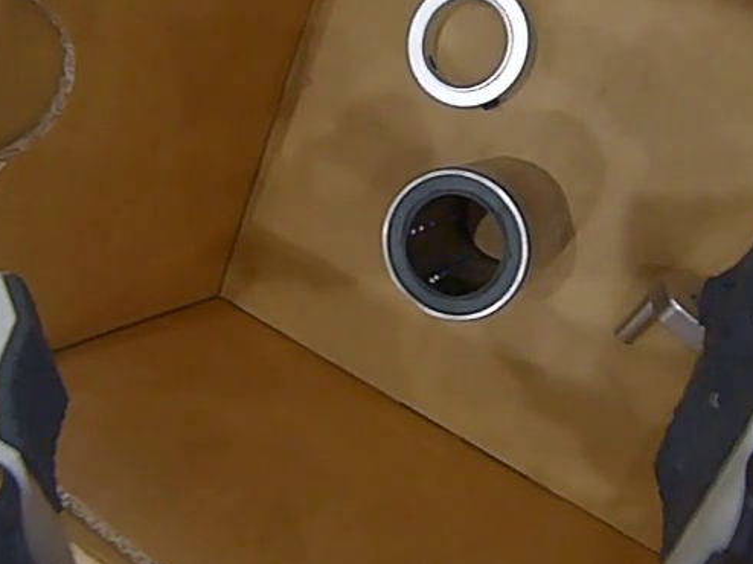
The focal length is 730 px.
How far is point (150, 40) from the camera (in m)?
0.247
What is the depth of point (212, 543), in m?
0.221
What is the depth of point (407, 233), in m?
0.243
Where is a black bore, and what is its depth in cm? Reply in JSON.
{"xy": [456, 246], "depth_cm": 27.2}
